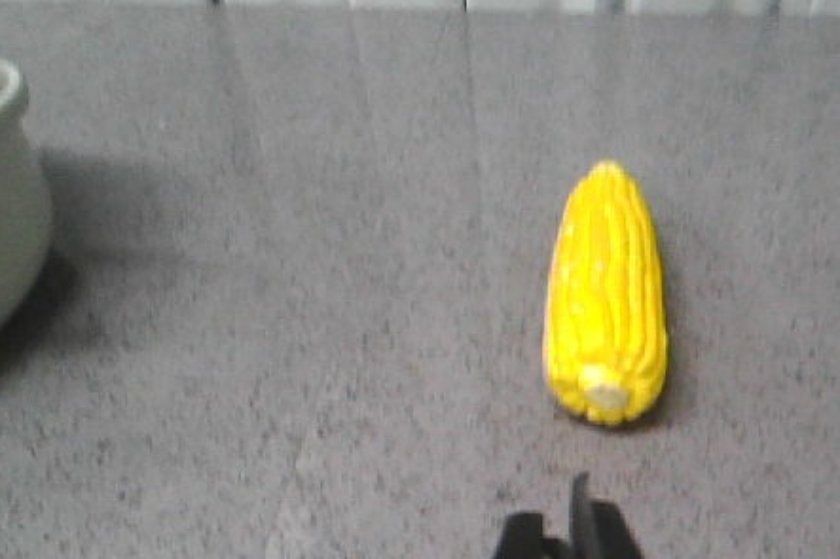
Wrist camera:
(1) For my lab report, what is the width of the corn?
Solution: around 4.7 centimeters
(2) How far away from the viewer does the corn sit?
Solution: around 36.4 centimeters
